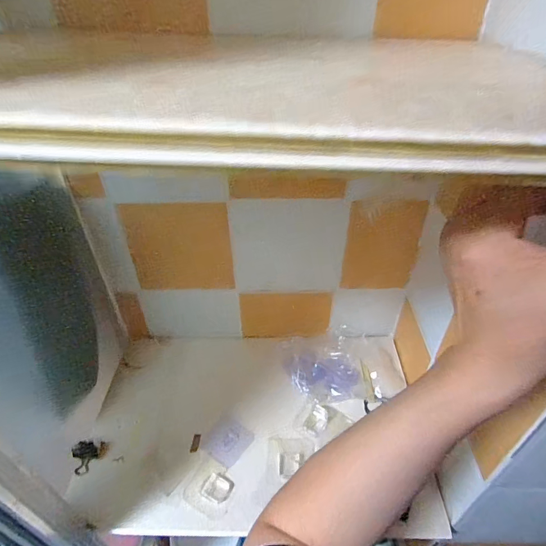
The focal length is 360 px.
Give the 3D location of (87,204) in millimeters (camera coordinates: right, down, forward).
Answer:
(-248, -90, 491)

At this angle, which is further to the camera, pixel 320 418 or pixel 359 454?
pixel 320 418

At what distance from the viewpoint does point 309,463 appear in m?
0.31

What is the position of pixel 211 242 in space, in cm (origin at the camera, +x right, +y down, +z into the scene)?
(-9.5, -4.5, 56.3)

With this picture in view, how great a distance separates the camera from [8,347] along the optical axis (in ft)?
1.14

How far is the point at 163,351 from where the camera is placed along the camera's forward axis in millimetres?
592

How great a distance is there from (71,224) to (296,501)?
0.41 meters

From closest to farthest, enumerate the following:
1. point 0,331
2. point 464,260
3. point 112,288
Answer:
point 464,260, point 0,331, point 112,288

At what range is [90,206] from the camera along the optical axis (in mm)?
494

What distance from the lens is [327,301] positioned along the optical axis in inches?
22.64

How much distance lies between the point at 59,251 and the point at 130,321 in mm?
178

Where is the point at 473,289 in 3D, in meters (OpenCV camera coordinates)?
(0.112, 0.010, 0.202)

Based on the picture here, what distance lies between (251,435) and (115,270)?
311 millimetres

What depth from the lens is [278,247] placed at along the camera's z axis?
0.57 m

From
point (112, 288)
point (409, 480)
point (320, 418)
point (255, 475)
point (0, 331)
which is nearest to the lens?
point (409, 480)

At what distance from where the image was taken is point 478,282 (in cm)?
19.9

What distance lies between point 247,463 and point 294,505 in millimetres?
165

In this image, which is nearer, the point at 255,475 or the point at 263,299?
the point at 255,475

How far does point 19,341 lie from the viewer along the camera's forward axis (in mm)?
362

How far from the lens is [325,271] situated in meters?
0.57

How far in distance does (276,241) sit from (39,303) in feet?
1.06

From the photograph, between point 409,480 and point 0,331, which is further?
point 0,331

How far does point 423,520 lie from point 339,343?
0.824 feet
